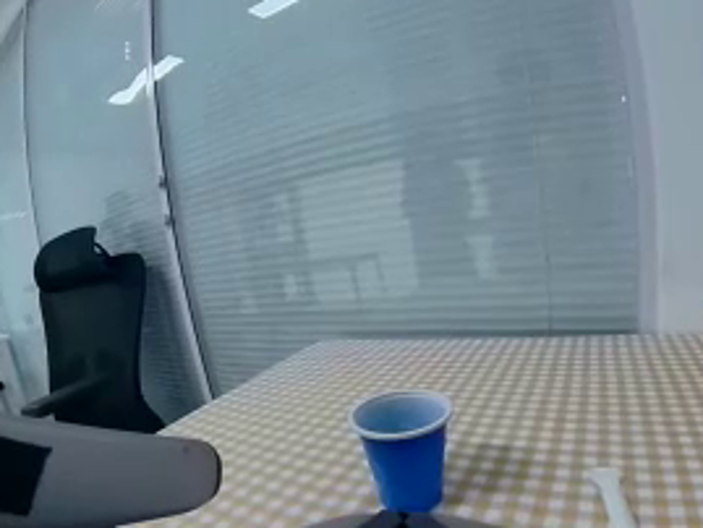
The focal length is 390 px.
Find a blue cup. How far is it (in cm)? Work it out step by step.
Pixel: (403, 477)
Endpoints: (367, 452), (442, 452)
Size in the image = 442 − 367 = 75 px
Real size ≈ 5.0 cm
Depth = focal length × real size ÷ size in the image = 390 × 5.0 ÷ 75 = 26.0 cm
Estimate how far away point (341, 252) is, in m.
0.78
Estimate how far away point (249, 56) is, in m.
0.74
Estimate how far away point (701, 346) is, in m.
0.48
